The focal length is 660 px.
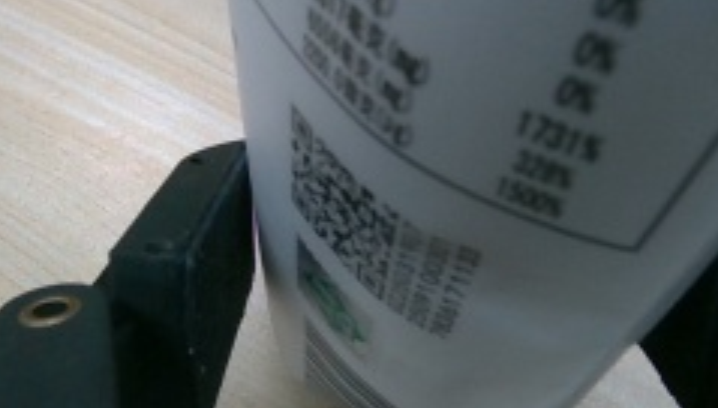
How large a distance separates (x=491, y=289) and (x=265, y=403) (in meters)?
0.09

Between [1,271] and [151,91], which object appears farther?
[151,91]

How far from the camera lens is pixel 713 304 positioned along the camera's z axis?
71mm

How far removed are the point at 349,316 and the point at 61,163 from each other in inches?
4.47

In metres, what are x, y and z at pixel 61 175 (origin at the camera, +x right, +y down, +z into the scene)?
(-0.068, -0.007, 0.149)

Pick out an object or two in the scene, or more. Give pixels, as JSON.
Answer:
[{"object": "printed tube", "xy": [572, 58]}]

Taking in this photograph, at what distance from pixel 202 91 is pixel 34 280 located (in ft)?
0.20

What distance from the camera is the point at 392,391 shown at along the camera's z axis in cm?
6.8

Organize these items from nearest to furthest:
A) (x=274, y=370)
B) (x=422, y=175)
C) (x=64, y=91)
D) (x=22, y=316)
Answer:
(x=422, y=175) → (x=22, y=316) → (x=274, y=370) → (x=64, y=91)

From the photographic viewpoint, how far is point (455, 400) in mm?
64

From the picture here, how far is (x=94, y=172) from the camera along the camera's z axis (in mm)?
150

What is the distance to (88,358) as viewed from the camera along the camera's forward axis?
59 mm

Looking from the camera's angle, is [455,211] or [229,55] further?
[229,55]

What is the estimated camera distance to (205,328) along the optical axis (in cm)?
7.4

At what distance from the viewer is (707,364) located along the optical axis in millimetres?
73

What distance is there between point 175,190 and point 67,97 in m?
0.10

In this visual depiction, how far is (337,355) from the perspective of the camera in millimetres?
70

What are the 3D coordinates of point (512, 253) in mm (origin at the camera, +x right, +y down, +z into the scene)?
(10, 3, 45)
